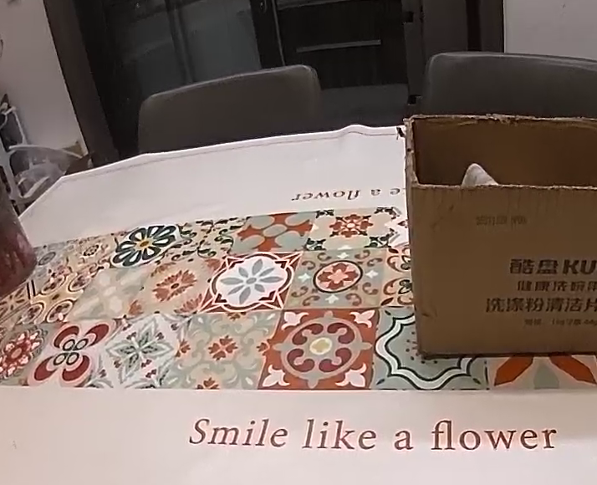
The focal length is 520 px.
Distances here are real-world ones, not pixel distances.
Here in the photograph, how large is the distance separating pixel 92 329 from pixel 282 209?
281 mm

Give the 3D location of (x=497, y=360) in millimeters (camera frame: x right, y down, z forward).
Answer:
(159, 92, 382)

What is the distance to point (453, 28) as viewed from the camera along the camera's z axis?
1.64 metres

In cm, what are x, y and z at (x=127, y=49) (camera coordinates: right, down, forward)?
(-69.5, -79.7, 189.5)

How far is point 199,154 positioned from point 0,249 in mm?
406

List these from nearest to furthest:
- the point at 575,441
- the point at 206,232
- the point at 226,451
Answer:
1. the point at 575,441
2. the point at 226,451
3. the point at 206,232

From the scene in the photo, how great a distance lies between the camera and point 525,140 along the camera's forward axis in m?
0.43

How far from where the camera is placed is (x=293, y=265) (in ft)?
1.82

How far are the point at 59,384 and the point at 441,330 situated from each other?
37.6cm

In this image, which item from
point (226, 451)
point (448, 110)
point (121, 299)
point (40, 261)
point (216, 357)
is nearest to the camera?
point (226, 451)

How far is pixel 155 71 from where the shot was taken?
1935 millimetres

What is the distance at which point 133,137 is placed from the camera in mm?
2138

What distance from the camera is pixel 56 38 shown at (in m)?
1.77

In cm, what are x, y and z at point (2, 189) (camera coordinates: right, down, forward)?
(-43.8, -10.3, 67.5)

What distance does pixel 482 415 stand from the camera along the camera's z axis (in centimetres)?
34.1

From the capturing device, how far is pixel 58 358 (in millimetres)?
512

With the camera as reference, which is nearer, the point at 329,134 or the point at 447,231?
the point at 447,231

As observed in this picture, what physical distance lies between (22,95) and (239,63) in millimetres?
945

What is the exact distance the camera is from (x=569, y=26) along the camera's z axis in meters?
1.37

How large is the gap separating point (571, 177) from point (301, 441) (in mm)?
338

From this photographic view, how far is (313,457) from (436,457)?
0.288 feet

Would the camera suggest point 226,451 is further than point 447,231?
Yes

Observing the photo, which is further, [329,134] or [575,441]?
[329,134]
